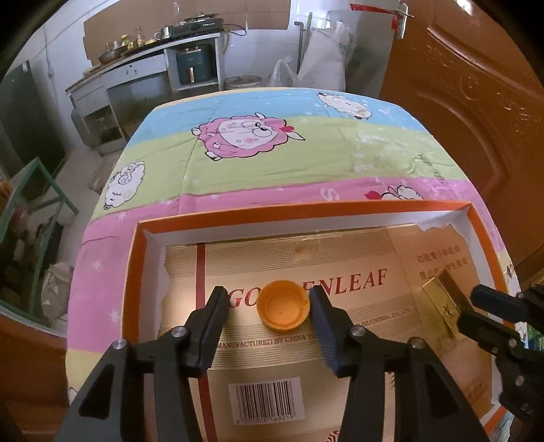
Input: Which sits further from the lens, the point at [301, 359] or the point at [363, 280]?
Output: point at [363, 280]
Input: How far from the camera would you say the point at [438, 313] is (inches)? No need to be exact.
Output: 4
Input: Depth reading at the point at [419, 104] (inches)? No need to be exact.
Output: 19
Input: Is the point at [357, 363] nearer to the point the photo was taken from than the point at [286, 225]?
Output: Yep
Input: Tell me how far into the scene the point at [162, 98] sits, measured from the camera. Report lengths in inches. No need to be exact.
Output: 47
